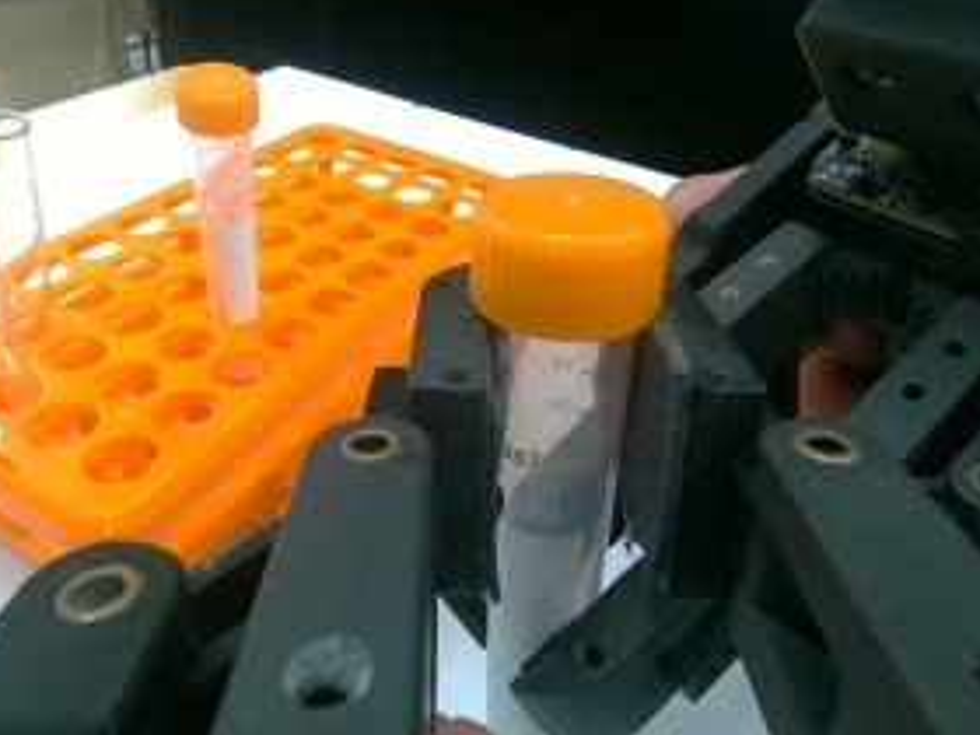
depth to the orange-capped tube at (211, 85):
8 inches
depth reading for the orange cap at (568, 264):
3 inches
